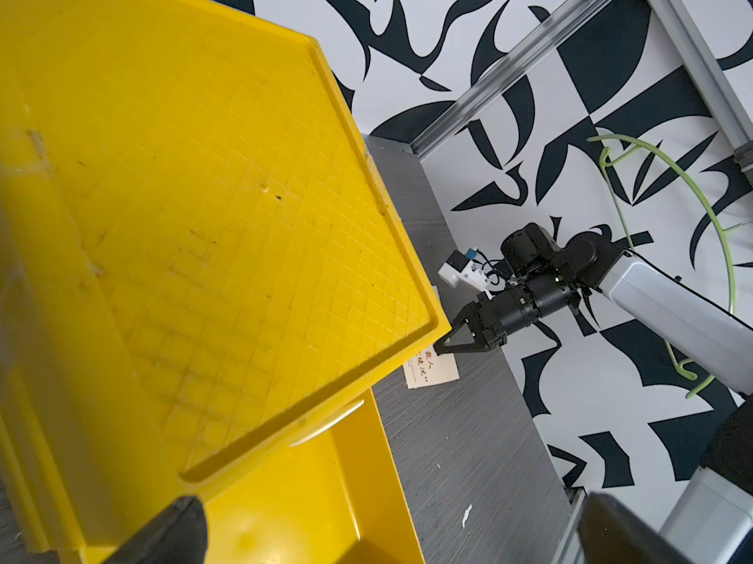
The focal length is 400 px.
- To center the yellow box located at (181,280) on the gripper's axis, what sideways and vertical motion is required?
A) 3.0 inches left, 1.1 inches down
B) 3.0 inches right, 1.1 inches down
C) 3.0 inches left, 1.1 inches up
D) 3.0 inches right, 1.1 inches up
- C) 3.0 inches left, 1.1 inches up
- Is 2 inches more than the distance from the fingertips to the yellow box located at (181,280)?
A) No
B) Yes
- A) No
